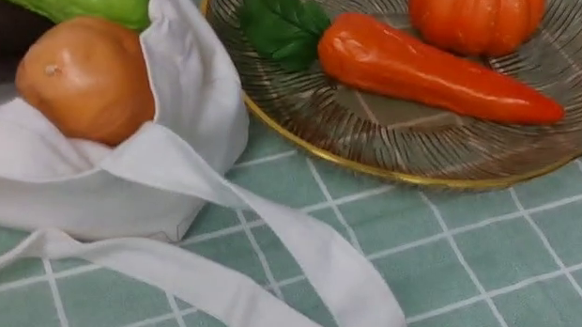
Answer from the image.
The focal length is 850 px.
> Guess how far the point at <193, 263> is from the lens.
Approximately 15.1 inches.
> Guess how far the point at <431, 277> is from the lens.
Approximately 16.0 inches.
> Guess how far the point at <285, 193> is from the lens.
Approximately 17.2 inches.
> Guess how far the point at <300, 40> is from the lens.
Approximately 18.9 inches.
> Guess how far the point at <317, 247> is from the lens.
Approximately 11.6 inches.
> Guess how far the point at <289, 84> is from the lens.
Approximately 19.1 inches.
